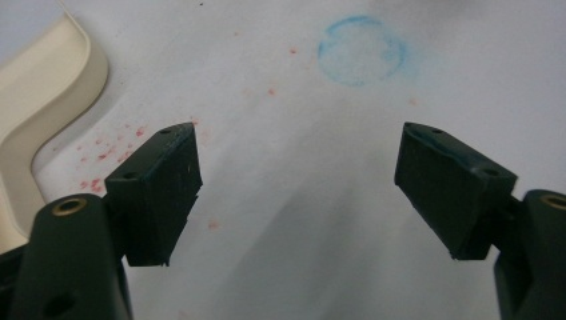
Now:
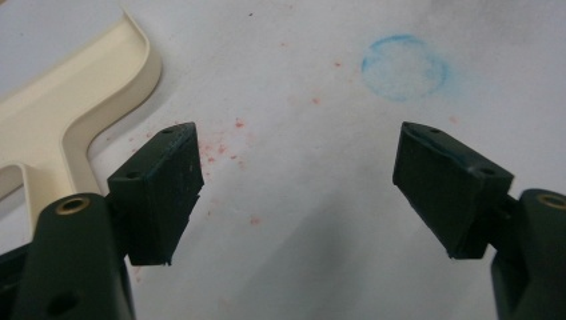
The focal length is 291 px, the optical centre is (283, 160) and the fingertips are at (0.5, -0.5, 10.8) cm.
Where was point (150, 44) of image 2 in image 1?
[90, 41]
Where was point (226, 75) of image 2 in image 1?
[177, 71]
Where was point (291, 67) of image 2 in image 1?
[245, 57]
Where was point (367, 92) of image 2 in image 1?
[325, 79]
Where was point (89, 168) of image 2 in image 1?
[34, 183]
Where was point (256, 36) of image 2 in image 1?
[208, 27]
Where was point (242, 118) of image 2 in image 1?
[196, 116]
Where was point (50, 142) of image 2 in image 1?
out of view
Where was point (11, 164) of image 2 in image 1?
out of view
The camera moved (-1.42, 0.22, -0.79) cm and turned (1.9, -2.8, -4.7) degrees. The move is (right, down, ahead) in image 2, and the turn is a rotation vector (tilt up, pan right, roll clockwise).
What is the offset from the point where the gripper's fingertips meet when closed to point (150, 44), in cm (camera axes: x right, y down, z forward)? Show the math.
Same point in image 1: (90, 41)
Lens distortion: small
Corrected for the turn = (90, 41) rotated by (-1.9, 2.8, 4.7) degrees = (122, 41)
Shift in x = 122 - 150 = -28 px
Pixels from centre = 122 - 283 = -161 px
Depth = (focal length * move right - pixels from centre * move ahead) / shift = (291 * (-1.42) - (-161) * (-0.79)) / (-28) = (-413.22 - 127.19) / (-28) = -540.41 / (-28) = 19.3 cm
Right of the camera = (x - centre x) * depth / focal length = (150 - 283) * 19.3 / 291 = -8.8 cm
Down from the camera = (y - centre y) * depth / focal length = (44 - 160) * 19.3 / 291 = -7.7 cm
From the fingertips = (right, down, depth) - fingertips = (-8.8, -7.7, 19.3) - (0.5, -0.5, 10.8) = (-9.3, -7.2, 8.5) cm
If I closed now, would that point be between the fingertips? no
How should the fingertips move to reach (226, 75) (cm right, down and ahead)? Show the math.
Same point in image 1: (177, 71)
Lens distortion: small
Corrected for the turn = (177, 71) rotated by (-1.9, 2.8, 4.7) degrees = (201, 75)
Shift in x = 201 - 226 = -25 px
Pixels from centre = 201 - 283 = -82 px
Depth = (focal length * move right - pixels from centre * move ahead) / shift = (291 * (-1.42) - (-82) * (-0.79)) / (-25) = (-413.22 - 64.78) / (-25) = -478 / (-25) = 19.1 cm
Right of the camera = (x - centre x) * depth / focal length = (226 - 283) * 19.1 / 291 = -3.7 cm
Down from the camera = (y - centre y) * depth / focal length = (75 - 160) * 19.1 / 291 = -5.6 cm
From the fingertips = (right, down, depth) - fingertips = (-3.7, -5.6, 19.1) - (0.5, -0.5, 10.8) = (-4.2, -5.1, 8.3) cm
If I closed now, would that point be between the fingertips? no
